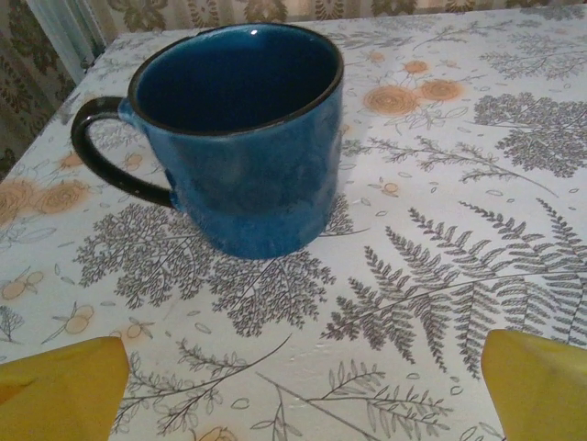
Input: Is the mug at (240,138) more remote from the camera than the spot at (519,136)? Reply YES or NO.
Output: NO
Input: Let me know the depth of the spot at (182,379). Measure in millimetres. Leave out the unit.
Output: 154
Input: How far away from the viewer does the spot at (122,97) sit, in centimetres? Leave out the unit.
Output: 15.1
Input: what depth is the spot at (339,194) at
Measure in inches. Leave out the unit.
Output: 8.5
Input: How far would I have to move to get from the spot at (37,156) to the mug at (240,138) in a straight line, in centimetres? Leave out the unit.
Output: 22.6
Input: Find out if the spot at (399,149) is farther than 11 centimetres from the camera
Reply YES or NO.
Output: YES
